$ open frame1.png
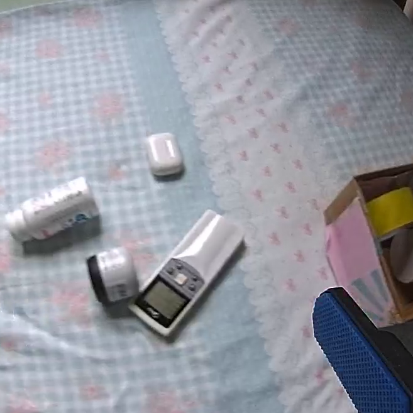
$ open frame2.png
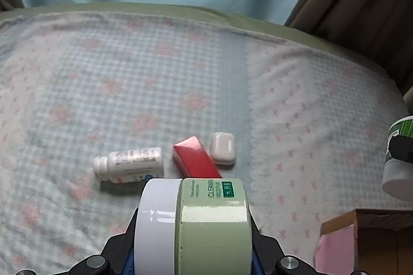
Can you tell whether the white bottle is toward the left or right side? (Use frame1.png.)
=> Left.
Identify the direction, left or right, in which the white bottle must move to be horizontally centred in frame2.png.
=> Right.
